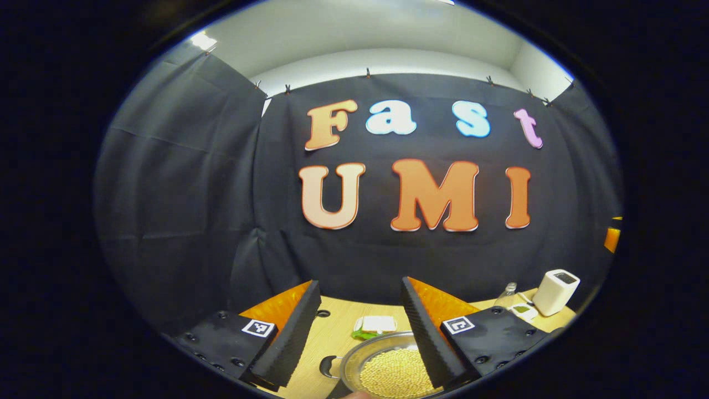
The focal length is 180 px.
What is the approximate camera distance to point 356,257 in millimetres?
688

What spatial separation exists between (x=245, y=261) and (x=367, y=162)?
0.771 m

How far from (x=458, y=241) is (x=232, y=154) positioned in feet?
3.616

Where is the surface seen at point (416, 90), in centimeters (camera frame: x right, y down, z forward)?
(31.1, -61.6, 68.3)

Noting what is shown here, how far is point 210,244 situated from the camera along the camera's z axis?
21.46 inches

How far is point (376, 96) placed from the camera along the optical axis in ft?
2.428

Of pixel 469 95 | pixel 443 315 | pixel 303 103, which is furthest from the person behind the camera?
pixel 303 103

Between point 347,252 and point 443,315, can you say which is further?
point 347,252

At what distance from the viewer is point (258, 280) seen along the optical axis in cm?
72.9

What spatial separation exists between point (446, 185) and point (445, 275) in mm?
405

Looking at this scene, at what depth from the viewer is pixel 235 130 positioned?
0.701 metres

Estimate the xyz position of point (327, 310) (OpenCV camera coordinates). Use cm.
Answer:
(-11.1, 52.6, 60.0)

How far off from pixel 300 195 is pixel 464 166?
718mm

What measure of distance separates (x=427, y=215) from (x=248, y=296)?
0.949 m

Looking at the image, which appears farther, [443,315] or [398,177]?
[398,177]

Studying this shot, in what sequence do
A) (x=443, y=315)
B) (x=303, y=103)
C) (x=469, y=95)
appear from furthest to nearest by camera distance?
(x=303, y=103) > (x=469, y=95) > (x=443, y=315)

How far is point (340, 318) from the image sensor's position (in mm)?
553

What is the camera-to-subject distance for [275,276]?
2.453ft

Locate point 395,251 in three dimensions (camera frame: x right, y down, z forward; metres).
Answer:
(0.160, 0.228, 0.643)

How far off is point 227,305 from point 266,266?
1.125 ft

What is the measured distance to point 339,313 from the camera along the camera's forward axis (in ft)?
1.929

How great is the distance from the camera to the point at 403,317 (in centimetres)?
55.0

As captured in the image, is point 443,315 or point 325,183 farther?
point 325,183
